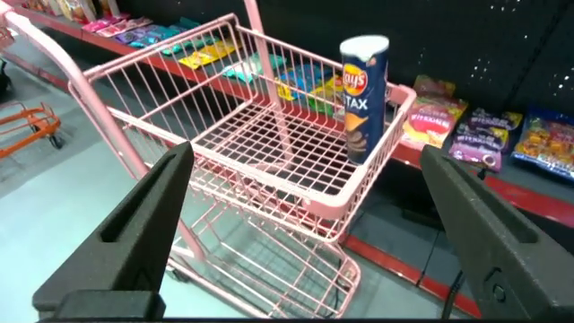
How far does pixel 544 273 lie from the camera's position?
70 millimetres

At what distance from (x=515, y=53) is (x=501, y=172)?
0.324m

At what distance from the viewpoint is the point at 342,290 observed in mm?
931

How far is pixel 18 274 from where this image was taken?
1085mm

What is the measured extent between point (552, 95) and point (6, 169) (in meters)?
2.185

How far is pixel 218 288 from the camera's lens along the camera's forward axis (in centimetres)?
94.1

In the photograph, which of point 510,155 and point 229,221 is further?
point 229,221

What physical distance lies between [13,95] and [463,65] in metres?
2.493

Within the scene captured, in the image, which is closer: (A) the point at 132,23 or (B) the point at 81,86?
(B) the point at 81,86

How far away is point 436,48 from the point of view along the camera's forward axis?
822 millimetres

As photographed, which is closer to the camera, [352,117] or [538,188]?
[352,117]

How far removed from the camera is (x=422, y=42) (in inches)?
32.79

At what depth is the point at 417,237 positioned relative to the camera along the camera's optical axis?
98.7 centimetres

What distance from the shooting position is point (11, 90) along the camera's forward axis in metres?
1.902

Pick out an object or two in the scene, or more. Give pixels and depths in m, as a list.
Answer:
- can [364,99]: 0.445 m

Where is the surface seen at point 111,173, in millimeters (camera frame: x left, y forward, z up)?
(850, 1401, -29)

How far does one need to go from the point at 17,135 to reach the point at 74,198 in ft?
2.308

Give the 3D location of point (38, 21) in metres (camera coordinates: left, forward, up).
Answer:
(1.362, 1.582, 0.800)
